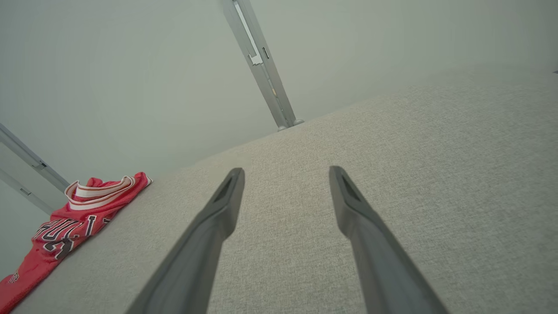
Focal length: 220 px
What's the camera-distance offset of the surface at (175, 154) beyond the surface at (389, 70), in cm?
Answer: ~18.5 cm.
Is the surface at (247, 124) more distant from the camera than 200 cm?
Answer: Nope.
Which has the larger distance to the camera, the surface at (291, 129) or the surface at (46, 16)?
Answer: The surface at (46, 16).
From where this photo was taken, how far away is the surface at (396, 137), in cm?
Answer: ~29.5 cm.
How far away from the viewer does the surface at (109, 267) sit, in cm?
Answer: ~32.3 cm.
